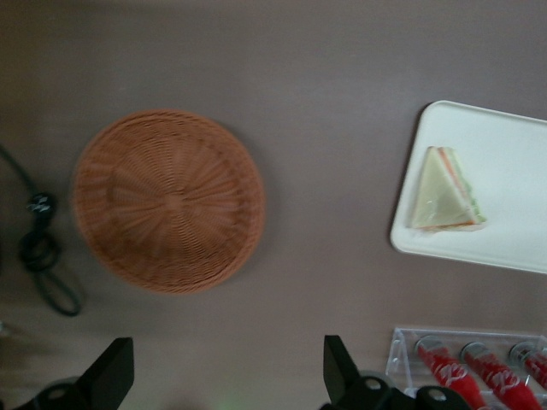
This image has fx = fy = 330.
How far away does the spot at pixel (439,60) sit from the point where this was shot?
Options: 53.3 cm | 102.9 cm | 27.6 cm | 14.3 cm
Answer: 53.3 cm
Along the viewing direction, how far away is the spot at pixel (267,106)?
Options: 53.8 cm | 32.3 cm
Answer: 53.8 cm
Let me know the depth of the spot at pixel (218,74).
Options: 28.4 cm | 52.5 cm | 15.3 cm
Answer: 52.5 cm
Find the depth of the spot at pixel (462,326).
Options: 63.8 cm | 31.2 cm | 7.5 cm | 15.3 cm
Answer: 63.8 cm
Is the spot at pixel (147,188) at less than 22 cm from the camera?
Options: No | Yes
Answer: No
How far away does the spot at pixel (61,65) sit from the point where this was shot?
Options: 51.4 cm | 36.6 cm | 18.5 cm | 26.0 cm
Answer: 51.4 cm
